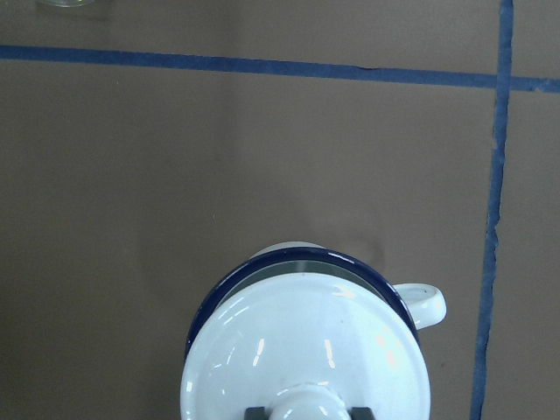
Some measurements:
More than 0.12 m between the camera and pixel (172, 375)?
yes
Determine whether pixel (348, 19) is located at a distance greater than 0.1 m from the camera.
yes
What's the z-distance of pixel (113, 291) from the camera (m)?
0.289 m
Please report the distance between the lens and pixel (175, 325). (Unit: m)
0.290 m
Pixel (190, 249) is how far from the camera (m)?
0.289 m
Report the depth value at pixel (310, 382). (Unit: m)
0.145 m
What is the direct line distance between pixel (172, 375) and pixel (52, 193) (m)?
0.155 m
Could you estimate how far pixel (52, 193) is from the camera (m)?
0.287 m
